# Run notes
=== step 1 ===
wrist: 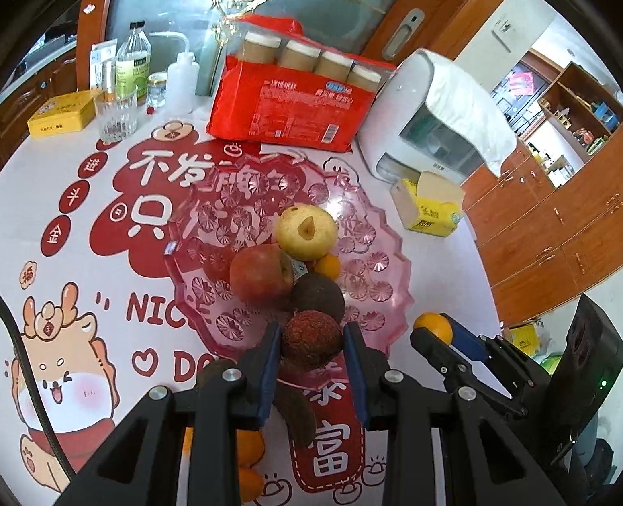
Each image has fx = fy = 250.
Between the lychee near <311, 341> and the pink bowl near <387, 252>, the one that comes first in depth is the lychee.
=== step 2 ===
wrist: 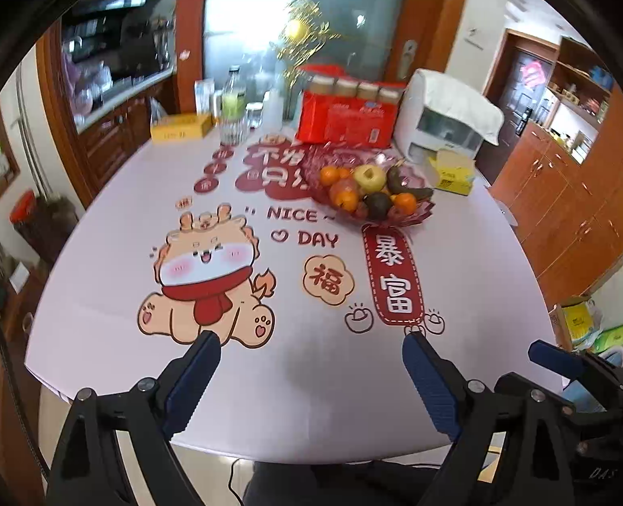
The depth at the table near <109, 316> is 0.277 m.
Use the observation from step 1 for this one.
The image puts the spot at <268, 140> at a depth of 0.404 m.
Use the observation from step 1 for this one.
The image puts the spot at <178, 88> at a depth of 0.329 m.
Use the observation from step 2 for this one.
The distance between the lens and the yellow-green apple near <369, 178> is 0.490 m.
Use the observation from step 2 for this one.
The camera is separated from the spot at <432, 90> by 0.478 m.
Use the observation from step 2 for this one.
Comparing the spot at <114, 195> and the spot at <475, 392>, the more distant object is the spot at <114, 195>.
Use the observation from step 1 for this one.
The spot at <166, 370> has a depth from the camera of 0.193 m.
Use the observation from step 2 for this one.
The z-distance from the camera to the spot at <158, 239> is 0.380 m.
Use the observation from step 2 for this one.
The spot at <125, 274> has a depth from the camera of 0.327 m.
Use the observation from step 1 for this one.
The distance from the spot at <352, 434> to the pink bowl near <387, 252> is 0.233 m.
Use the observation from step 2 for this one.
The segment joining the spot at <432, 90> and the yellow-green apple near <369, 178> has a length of 0.327 m.
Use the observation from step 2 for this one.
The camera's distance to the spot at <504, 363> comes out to 0.314 m.
